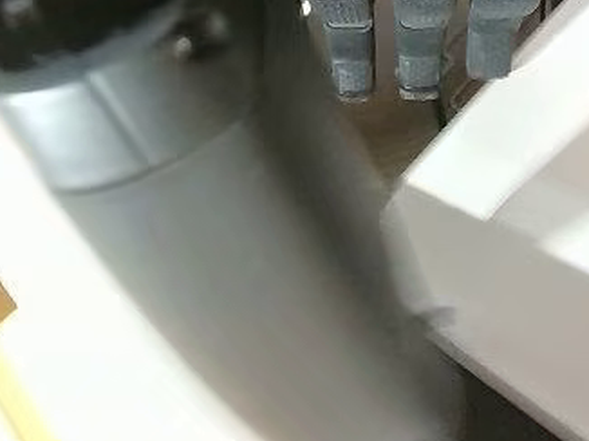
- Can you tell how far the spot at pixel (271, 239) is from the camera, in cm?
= 6.3
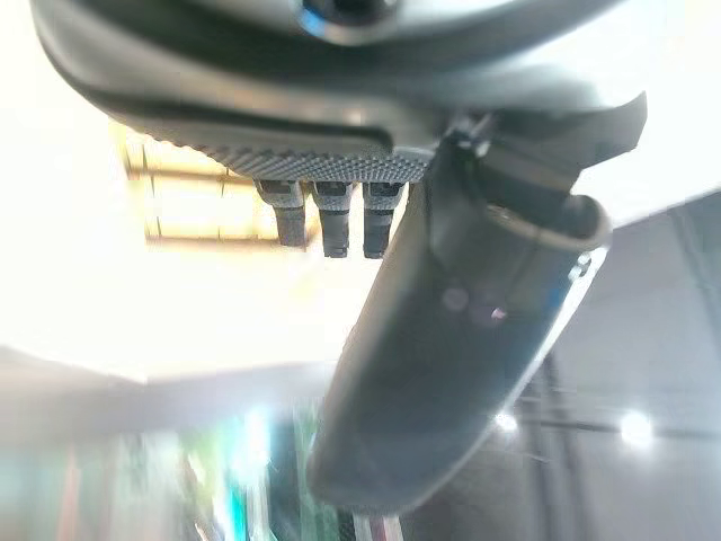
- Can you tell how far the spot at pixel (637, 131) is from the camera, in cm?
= 5.1
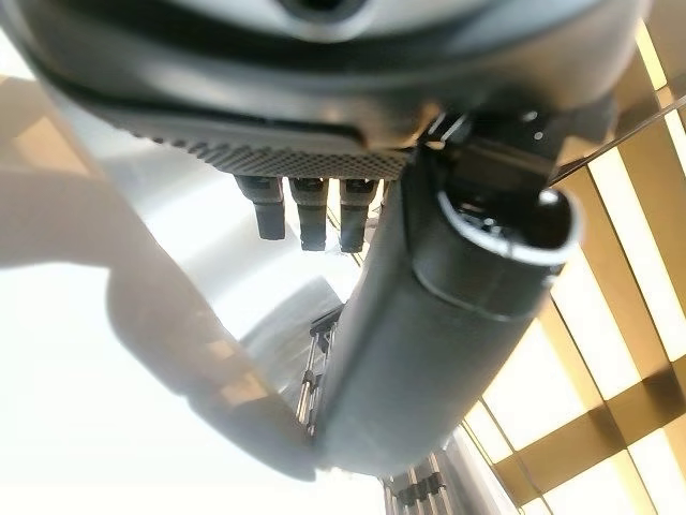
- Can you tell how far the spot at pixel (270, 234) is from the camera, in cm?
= 18.7
